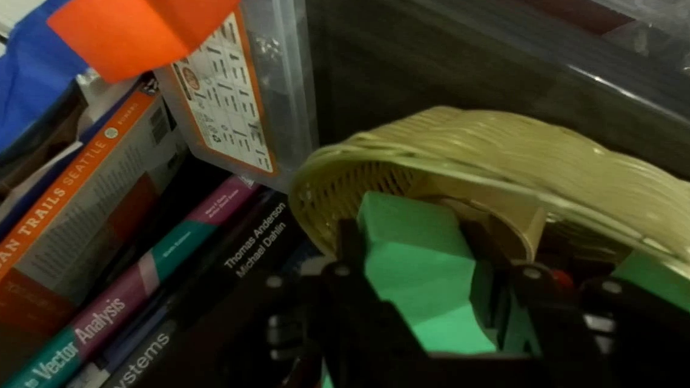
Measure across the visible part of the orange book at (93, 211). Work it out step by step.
Real size: about 16.0 cm
Edge pixels: (0, 319), (169, 126)
Size in the image = sqrt((169 - 0)^2 + (319 - 126)^2) = 257 px
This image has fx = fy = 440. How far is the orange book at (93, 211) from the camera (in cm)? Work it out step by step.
Distance = focal length * real size / size in the image = 440 * 16.0 / 257 = 27.4 cm
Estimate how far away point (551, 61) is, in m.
0.171
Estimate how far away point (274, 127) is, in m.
0.250
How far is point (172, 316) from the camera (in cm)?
26.4
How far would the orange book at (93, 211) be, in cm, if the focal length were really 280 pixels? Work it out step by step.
Distance = focal length * real size / size in the image = 280 * 16.0 / 257 = 17.4 cm
